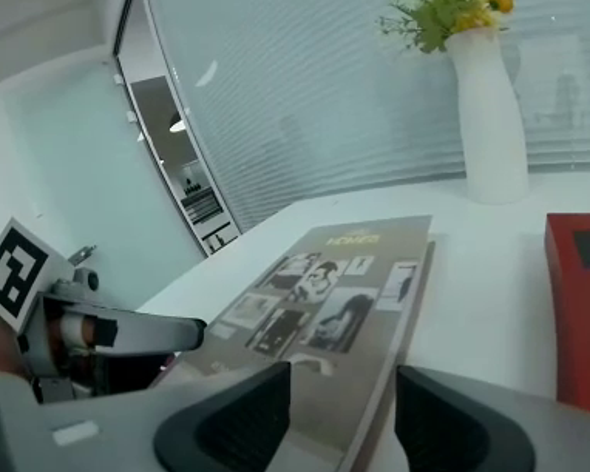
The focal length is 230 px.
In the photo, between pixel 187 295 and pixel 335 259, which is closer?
pixel 335 259

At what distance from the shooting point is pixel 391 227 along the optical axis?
20.3 cm

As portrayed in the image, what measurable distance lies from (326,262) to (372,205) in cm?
28.6

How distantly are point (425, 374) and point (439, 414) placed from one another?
1.9 cm

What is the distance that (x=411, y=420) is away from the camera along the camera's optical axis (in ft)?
0.20

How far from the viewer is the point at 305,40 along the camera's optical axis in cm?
49.6

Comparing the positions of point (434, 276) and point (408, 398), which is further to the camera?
point (434, 276)

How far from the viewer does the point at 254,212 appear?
1032 mm

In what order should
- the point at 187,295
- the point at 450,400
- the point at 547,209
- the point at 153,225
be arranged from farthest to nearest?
the point at 153,225 > the point at 187,295 > the point at 547,209 > the point at 450,400

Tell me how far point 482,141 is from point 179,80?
1.23 m

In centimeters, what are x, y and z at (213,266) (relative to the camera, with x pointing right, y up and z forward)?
(-17.7, -6.4, 50.6)

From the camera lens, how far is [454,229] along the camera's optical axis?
0.803 feet

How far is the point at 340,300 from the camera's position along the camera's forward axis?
0.14 m

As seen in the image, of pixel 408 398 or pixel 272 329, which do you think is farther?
pixel 272 329

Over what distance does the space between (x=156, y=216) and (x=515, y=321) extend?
2127 millimetres

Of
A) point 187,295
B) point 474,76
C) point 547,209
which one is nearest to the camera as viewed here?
point 547,209

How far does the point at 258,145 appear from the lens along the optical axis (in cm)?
80.0

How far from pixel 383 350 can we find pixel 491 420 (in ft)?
0.24

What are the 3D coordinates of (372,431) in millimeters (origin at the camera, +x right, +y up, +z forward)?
(39, -109, 99)

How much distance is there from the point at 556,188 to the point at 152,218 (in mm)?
2188

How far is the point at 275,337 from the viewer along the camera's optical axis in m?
0.14

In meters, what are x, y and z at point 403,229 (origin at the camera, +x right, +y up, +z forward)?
(0.092, 0.007, 0.183)

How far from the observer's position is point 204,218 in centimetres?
239.4
